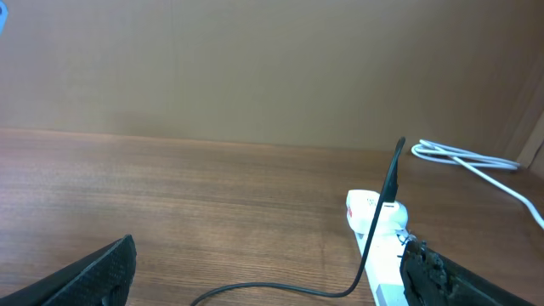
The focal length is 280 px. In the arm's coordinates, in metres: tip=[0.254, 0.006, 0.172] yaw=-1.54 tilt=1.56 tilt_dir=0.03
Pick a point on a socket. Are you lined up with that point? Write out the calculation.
Socket: pixel (378, 242)
Where the gripper would land if lowered vertically: below the picture
Offset right in the picture ≈ 0.140 m
Offset up in the picture ≈ 0.180 m
Picture right, in the arm's axes = (cos(yaw), sin(yaw)) = (cos(-1.54), sin(-1.54)) = (0.031, -1.000)
Picture up, in the arm's axes = (-sin(yaw), cos(yaw)) = (1.000, 0.031)
Move = offset right × picture right + offset up × picture up = 0.140 × (0.031, -1.000) + 0.180 × (1.000, 0.031) = (0.184, -0.134) m
Goal = tip + move = (0.254, 0.006) + (0.184, -0.134) = (0.438, -0.128) m
Length of the move = √(0.184² + (-0.134)²) = 0.228 m
Lined up (within 0.02 m)? 0.228 ≥ 0.02, so no
